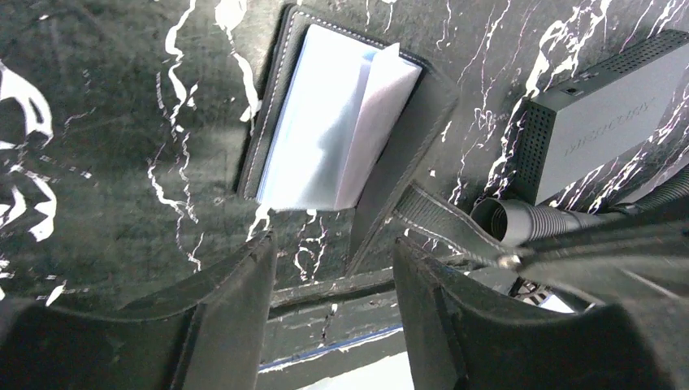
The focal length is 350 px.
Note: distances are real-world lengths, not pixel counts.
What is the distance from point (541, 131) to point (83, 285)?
32.4 centimetres

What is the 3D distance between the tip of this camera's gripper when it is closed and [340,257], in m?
0.13

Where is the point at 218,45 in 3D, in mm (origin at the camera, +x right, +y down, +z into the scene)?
(-52, -67, 153)

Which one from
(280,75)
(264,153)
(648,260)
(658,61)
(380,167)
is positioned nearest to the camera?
(648,260)

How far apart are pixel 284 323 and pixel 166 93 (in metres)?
0.21

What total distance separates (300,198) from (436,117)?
0.10 metres

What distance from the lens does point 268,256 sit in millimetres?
137

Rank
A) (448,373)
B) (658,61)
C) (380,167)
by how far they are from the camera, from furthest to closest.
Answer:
(658,61)
(380,167)
(448,373)

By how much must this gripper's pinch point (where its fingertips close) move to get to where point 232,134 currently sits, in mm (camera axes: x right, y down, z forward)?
(-51, -50, 29)

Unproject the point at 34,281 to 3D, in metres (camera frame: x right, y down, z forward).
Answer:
(-0.153, 0.042, 0.175)

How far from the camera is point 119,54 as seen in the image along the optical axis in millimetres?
138

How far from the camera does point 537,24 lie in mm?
230

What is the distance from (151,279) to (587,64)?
0.35 metres

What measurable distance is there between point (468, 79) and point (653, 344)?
8.87 inches

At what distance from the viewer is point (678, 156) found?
0.49 m

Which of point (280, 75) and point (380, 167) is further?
point (380, 167)

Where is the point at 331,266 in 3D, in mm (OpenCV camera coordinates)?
(-5, 53, 275)

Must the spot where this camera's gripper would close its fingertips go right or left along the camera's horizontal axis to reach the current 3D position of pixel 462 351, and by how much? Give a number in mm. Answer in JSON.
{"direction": "right", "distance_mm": 27}

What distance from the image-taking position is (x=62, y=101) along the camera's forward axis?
13.9cm

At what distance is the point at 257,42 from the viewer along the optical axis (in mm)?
159

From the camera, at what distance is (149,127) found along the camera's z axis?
158mm

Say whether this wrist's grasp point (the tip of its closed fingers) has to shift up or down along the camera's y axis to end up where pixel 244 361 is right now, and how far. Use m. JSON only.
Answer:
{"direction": "down", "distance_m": 0.030}

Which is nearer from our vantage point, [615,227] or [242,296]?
[242,296]

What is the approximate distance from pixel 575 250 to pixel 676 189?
48.3cm

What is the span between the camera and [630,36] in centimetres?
28.4

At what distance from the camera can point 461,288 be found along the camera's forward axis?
87 mm

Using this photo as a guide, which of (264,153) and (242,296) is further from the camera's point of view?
(264,153)
